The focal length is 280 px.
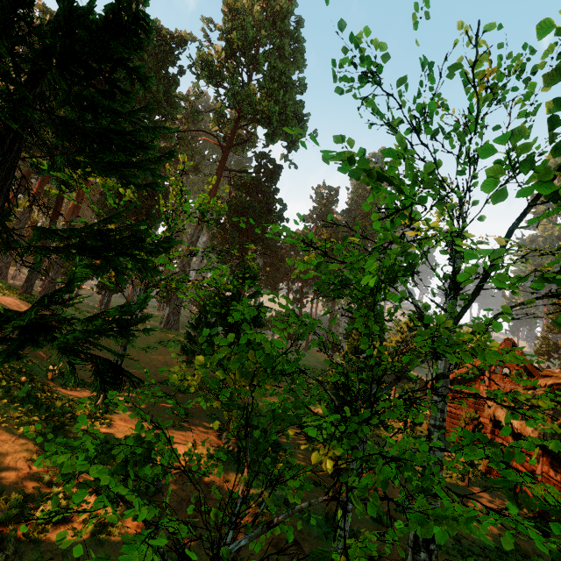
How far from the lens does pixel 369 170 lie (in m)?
4.70

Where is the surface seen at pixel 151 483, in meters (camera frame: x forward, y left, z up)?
(3.62, 1.67, -2.62)

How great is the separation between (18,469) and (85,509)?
263 inches

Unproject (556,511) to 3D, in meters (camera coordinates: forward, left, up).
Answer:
(2.70, -2.66, -2.23)

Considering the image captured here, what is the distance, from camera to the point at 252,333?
4535mm

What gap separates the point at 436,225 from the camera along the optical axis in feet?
37.7

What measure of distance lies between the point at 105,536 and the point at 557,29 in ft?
43.3

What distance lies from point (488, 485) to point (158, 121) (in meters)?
45.4

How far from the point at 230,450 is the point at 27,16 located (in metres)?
14.0

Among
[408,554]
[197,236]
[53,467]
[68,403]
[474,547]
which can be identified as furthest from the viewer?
[197,236]

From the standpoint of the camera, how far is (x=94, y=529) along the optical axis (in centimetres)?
656

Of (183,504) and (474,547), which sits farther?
(474,547)

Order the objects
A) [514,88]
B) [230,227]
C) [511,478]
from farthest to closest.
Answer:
[230,227] > [514,88] > [511,478]

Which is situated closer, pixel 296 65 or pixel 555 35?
pixel 555 35

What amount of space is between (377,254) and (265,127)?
42.0 m

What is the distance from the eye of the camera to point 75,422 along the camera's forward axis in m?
10.3

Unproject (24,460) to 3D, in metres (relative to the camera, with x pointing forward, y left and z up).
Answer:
(7.87, 7.19, -5.05)

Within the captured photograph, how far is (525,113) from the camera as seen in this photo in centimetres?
561

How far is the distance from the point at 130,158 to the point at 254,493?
10265 millimetres

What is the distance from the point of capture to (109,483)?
2074 mm

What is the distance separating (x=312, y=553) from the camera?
2074mm

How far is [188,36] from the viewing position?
1422 inches

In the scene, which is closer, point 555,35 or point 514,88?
point 555,35
